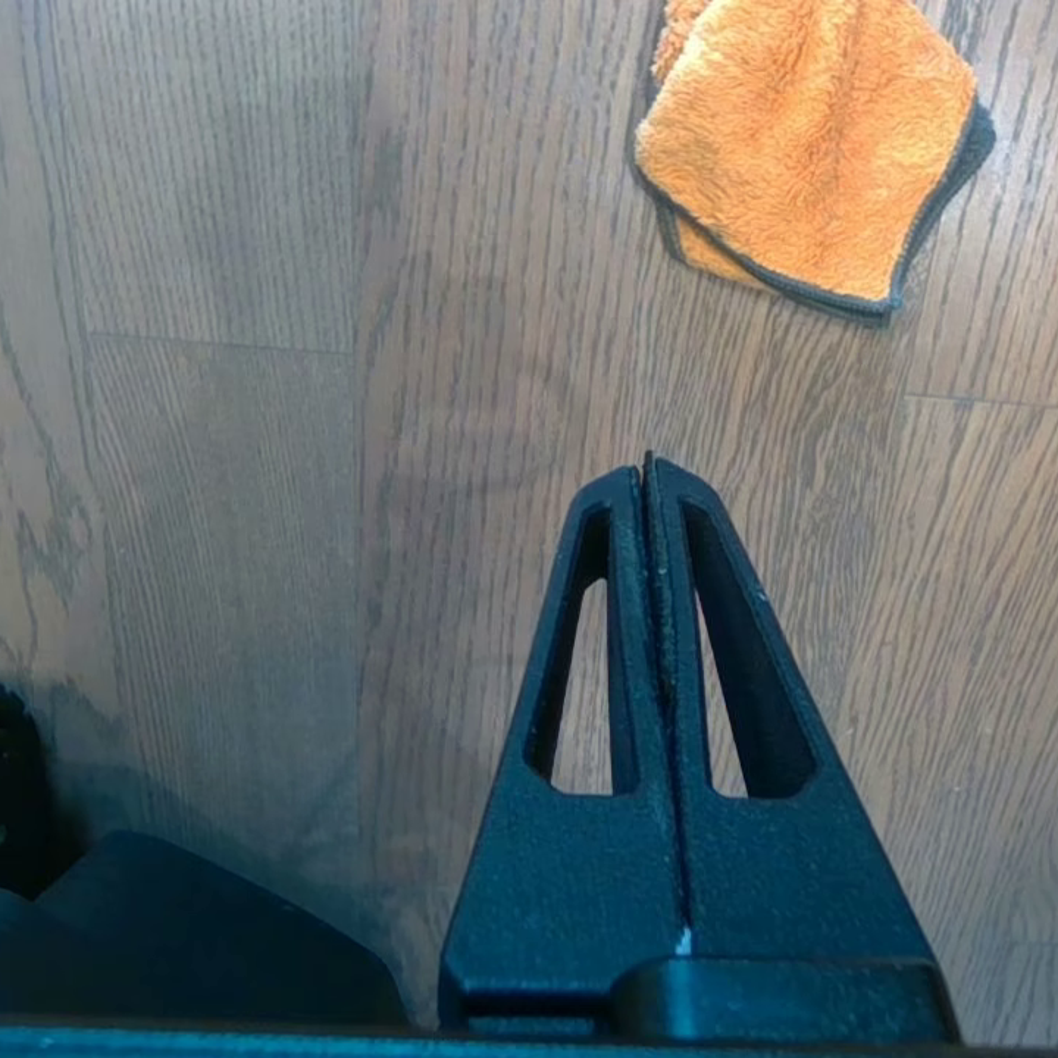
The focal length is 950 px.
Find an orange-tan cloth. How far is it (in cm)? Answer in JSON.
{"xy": [814, 134], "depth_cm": 36.0}
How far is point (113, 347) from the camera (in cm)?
44.6
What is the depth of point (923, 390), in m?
0.43
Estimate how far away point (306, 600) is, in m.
0.49
